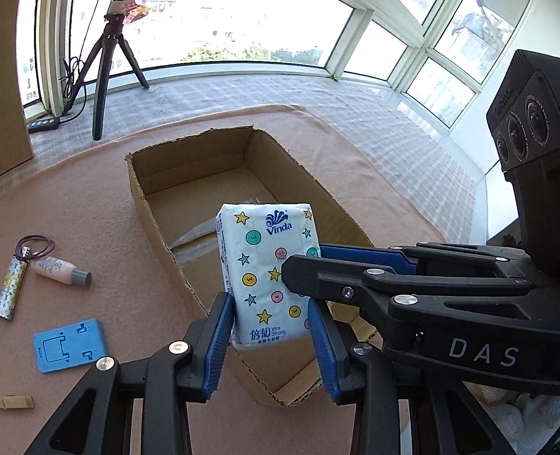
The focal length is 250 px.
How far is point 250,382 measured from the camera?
0.156 meters

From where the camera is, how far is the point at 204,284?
0.740ft

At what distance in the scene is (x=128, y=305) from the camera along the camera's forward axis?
18.8 centimetres

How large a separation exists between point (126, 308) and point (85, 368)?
7.1cm

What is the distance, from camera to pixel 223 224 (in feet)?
0.393

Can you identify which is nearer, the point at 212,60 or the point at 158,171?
the point at 158,171

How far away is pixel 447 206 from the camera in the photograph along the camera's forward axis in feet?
1.775

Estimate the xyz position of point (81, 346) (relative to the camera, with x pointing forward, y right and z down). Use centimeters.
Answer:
(14.4, -16.5, 9.9)

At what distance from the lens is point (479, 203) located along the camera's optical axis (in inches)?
27.44

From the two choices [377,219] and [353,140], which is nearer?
[377,219]

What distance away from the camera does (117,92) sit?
37.3cm

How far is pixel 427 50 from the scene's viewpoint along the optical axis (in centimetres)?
104.3

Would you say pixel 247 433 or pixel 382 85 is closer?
pixel 247 433

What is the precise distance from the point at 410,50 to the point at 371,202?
4.392 ft

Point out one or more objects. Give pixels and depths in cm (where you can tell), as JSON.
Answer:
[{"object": "tripod", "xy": [105, 60], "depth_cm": 24.0}, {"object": "open cardboard box", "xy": [155, 216]}, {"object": "patterned lighter", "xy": [10, 289]}, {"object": "blue phone stand", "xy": [70, 344], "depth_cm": 14.0}, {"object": "clothespin", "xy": [10, 401]}, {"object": "small pink bottle", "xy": [60, 270], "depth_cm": 16.1}]

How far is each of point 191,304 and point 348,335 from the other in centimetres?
14.5

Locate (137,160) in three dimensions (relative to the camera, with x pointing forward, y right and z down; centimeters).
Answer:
(21.6, -14.2, -6.8)

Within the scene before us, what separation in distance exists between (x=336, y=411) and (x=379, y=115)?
84.0 cm
